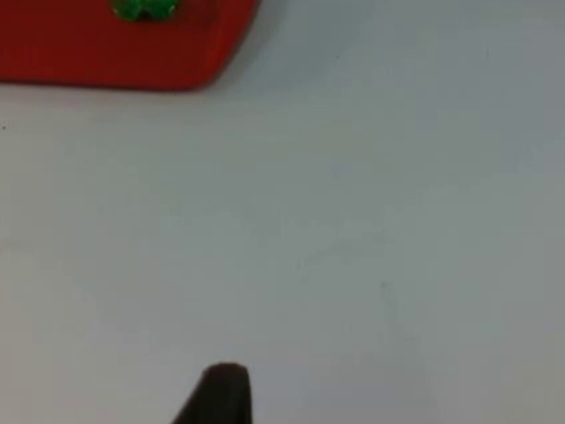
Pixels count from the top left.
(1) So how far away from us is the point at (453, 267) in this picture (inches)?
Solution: Depth: 18.6 in.
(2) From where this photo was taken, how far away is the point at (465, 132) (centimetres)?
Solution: 54.1 cm.
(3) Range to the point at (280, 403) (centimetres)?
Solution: About 42.1 cm from the camera.
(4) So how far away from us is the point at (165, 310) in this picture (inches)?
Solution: It's 18.0 in away.
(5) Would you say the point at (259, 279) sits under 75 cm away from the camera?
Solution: yes
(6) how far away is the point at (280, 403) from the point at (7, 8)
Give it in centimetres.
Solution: Close to 38.7 cm.
